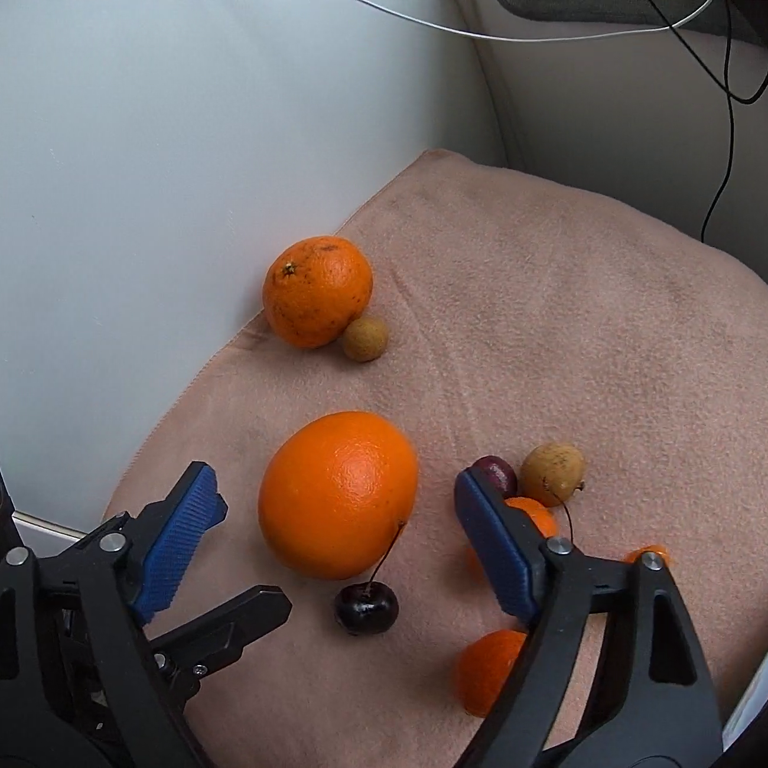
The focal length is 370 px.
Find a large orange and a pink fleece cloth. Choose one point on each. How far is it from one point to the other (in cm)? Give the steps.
Large orange: pixel (338, 494), depth ~ 12.6 cm
Pink fleece cloth: pixel (536, 284), depth ~ 18.2 cm
Offset across the image ~ 15.0 cm
Depth offset = 18.2 - 12.6 = 5.6 cm
Straight-line distance = sqrt(offset across the image**2 + depth offset**2) = sqrt(15.0**2 + 5.6**2) = 16.0 cm
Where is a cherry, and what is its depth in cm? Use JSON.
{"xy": [366, 609], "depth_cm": 12.6}
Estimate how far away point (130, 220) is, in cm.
18.0
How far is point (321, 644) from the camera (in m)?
0.141
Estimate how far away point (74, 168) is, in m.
0.141
